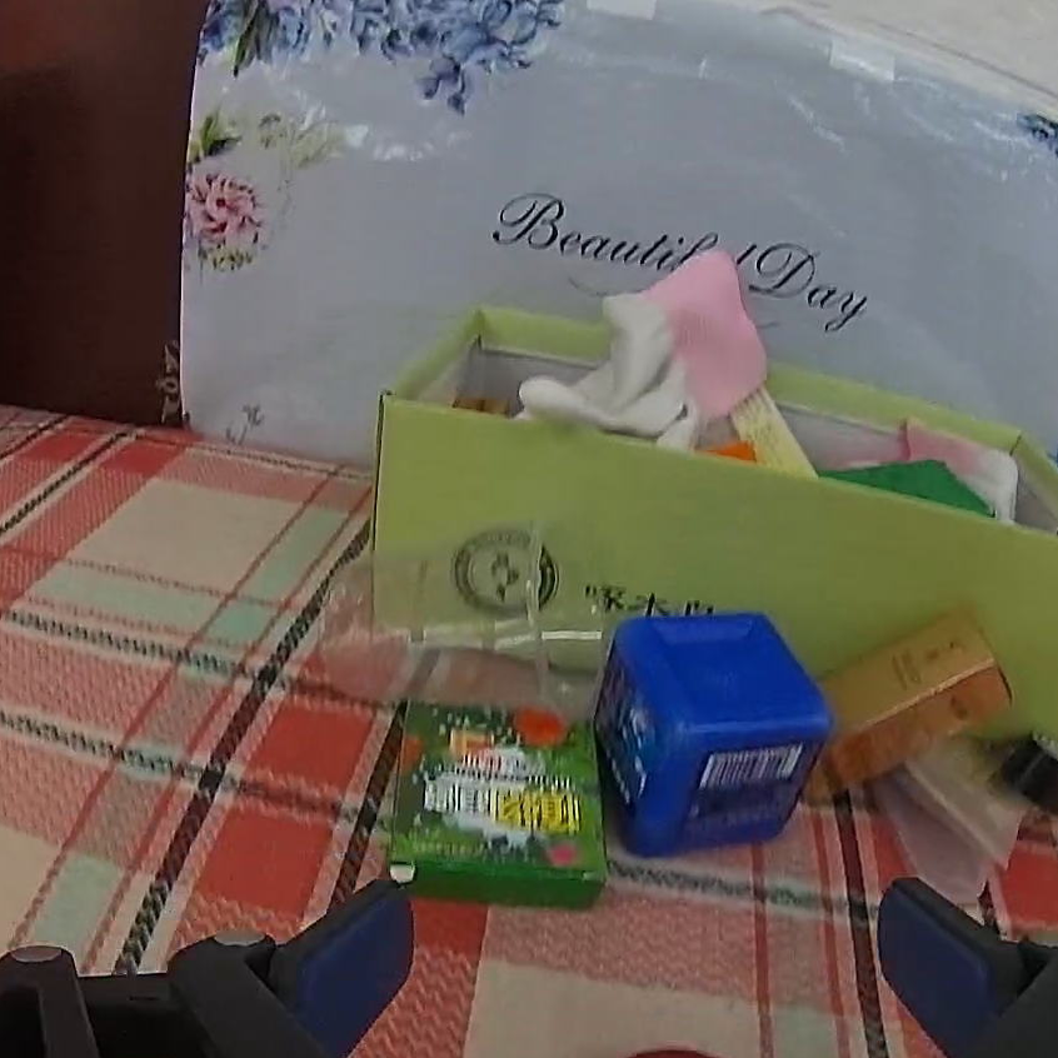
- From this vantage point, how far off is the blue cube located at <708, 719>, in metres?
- 0.255 metres.
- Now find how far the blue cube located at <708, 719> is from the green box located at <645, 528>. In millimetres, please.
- 76 millimetres.
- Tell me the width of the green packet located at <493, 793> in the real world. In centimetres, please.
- 6.0 centimetres.
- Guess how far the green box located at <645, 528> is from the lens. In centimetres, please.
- 29.9 centimetres.
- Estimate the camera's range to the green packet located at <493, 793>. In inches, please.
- 10.4 inches.
